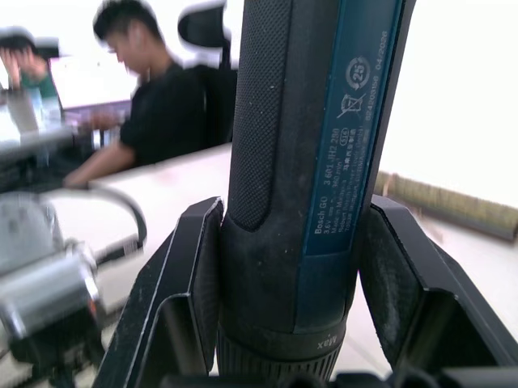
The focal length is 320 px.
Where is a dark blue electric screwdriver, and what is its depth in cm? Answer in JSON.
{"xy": [320, 62], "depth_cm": 5.9}
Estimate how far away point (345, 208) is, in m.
0.069
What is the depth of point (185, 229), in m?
0.074
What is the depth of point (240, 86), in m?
0.071
